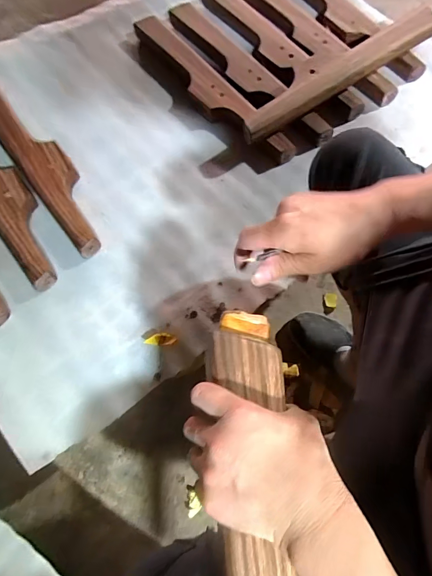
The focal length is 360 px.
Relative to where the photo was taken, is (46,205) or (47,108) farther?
(47,108)

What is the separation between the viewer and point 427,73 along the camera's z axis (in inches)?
35.13

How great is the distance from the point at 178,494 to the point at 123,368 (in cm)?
27.9

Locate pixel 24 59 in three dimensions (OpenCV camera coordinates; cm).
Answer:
(-48.3, -57.4, 105.3)

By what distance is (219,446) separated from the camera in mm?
253

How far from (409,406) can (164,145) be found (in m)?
0.763

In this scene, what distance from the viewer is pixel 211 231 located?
2.487ft

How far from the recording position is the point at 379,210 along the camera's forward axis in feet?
0.985

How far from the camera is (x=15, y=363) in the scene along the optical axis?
0.661 meters

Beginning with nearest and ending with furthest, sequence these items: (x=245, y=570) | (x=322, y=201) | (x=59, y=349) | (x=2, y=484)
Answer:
(x=245, y=570) < (x=322, y=201) < (x=59, y=349) < (x=2, y=484)

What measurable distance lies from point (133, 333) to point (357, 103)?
701 mm

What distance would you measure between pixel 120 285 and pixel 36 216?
260mm

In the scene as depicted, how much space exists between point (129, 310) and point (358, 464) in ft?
1.593

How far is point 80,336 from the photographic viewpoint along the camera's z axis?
2.228ft

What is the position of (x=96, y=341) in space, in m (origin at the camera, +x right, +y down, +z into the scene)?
(-0.212, 0.101, 0.672)

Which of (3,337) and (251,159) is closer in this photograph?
(3,337)

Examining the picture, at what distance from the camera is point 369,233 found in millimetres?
300

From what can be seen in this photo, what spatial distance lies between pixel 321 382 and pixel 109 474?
0.466 m

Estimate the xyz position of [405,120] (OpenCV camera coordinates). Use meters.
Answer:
(0.438, -0.380, 0.843)

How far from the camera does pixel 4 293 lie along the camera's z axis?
0.732 m

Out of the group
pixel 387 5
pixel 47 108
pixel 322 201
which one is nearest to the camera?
pixel 322 201

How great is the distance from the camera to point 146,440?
0.762 m

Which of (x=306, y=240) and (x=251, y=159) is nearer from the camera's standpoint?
(x=306, y=240)
